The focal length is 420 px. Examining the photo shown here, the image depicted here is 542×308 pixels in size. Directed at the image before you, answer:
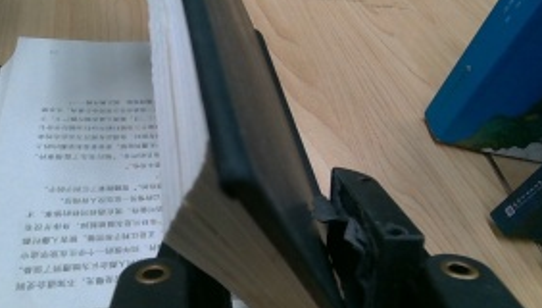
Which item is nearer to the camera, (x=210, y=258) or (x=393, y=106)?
(x=210, y=258)

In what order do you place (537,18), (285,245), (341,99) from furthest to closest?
1. (341,99)
2. (537,18)
3. (285,245)

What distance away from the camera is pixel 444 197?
25.6cm

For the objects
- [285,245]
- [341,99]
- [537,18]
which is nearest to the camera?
[285,245]

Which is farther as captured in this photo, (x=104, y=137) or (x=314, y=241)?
(x=104, y=137)

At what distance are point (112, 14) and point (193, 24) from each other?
10.42 inches

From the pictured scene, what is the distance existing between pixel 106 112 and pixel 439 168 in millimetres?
207

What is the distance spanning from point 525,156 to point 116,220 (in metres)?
0.265

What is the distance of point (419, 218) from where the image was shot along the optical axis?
24.0 cm

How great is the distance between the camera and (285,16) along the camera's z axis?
353mm

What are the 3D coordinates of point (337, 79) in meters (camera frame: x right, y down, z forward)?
(0.048, -0.053, 0.309)

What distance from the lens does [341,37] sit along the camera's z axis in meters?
0.349

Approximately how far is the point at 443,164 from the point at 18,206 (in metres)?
0.245

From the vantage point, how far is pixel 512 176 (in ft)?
0.920

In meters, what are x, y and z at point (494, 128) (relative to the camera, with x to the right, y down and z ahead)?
(0.141, -0.016, 0.273)

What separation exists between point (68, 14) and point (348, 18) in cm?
22.8

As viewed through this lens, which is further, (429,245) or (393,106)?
(393,106)

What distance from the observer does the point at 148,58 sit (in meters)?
0.278

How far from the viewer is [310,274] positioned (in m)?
0.069

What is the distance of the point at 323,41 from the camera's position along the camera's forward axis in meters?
0.341

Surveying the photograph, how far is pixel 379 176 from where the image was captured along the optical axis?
0.255 metres

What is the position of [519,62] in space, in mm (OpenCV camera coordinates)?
(136, -50, 238)

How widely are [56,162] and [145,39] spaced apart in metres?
0.120
